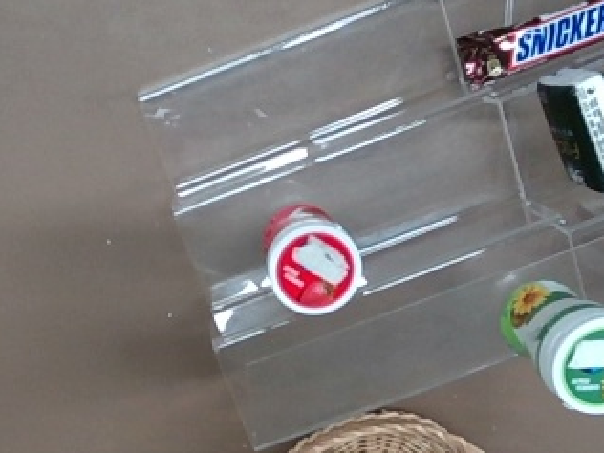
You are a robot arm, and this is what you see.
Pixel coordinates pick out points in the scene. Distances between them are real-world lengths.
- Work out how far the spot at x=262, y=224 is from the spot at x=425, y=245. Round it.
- The distance is about 13 cm.
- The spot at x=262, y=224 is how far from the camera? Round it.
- About 58 cm from the camera.
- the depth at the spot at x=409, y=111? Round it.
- About 58 cm.
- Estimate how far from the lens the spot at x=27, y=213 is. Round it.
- Looks like 57 cm.
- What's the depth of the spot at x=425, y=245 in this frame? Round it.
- 60 cm, roughly.
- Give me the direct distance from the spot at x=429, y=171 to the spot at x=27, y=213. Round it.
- Somewhere around 31 cm.
